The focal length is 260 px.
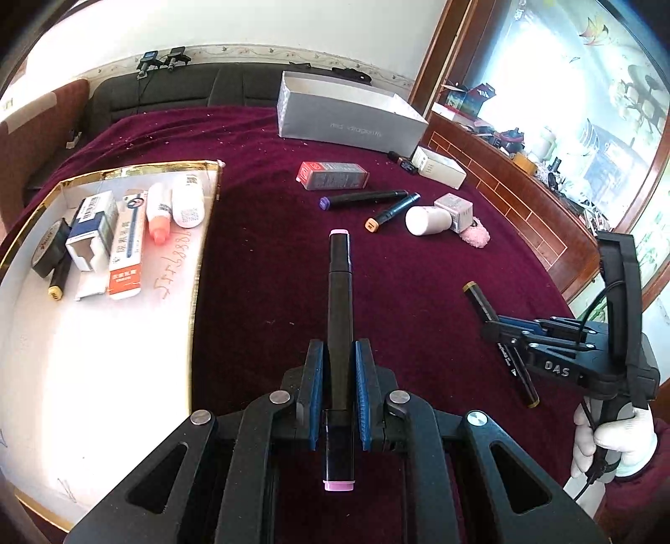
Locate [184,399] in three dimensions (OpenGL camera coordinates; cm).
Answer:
(-8.9, -6.8, -12.0)

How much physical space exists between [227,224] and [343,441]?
0.21m

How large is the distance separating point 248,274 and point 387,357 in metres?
0.12

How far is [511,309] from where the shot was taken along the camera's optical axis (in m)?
0.26

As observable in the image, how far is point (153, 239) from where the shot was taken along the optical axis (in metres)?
0.19

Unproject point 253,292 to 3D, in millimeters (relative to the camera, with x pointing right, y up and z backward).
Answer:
(-62, -7, -187)

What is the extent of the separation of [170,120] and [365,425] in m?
0.64

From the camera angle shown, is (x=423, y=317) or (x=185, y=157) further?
(x=185, y=157)

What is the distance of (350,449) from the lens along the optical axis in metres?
0.09

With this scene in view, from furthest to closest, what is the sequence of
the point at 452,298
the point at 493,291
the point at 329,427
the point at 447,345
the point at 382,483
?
the point at 493,291
the point at 452,298
the point at 447,345
the point at 382,483
the point at 329,427

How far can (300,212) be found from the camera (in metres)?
0.27

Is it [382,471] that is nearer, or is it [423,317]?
[382,471]

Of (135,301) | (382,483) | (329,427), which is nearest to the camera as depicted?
(329,427)

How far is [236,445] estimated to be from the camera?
5.5cm

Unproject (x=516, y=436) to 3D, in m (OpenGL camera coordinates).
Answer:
(0.159, -0.135, -0.153)

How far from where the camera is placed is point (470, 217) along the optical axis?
31.2cm

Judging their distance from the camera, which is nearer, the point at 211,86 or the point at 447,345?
the point at 447,345

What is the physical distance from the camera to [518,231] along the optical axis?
0.85 m

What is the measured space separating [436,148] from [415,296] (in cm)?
133.9

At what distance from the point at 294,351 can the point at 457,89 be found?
1.40m

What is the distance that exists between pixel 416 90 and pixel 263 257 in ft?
5.72

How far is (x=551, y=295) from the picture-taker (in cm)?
32.3

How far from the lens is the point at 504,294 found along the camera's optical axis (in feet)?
0.92
